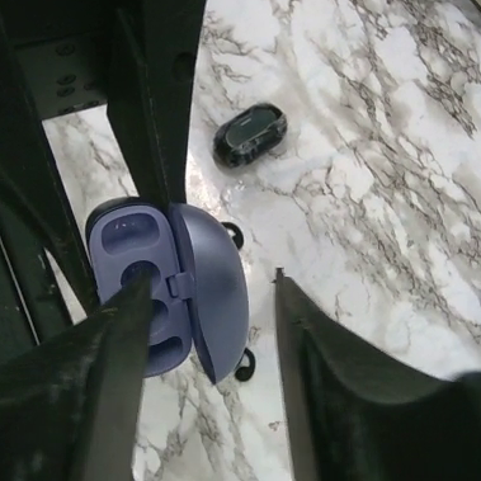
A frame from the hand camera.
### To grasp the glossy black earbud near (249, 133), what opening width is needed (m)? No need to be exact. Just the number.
0.04

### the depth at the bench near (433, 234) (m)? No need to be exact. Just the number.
0.42

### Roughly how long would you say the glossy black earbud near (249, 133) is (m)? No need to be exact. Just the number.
0.07

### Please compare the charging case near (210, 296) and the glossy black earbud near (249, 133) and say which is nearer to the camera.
charging case

